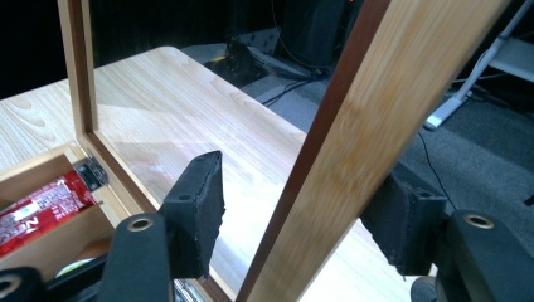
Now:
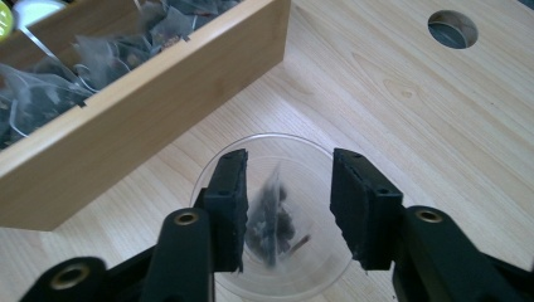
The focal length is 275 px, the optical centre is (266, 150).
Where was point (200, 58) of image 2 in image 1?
out of view
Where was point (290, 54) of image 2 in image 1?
out of view
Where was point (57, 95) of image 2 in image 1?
out of view
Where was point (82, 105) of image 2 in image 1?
out of view
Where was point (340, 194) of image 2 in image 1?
on the gripper
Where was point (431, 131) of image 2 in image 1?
out of view
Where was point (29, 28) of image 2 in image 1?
out of view
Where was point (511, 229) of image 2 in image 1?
out of view
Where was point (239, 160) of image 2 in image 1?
on the gripper
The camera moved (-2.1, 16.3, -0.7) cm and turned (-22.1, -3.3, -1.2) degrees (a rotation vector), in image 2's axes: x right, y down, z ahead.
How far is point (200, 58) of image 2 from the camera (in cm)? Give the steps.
Same point in image 1: out of view, so can't triangulate
Depth by eye ~ 17.2 cm
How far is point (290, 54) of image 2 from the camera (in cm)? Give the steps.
Same point in image 1: out of view, so can't triangulate
Depth by eye ~ 25.5 cm
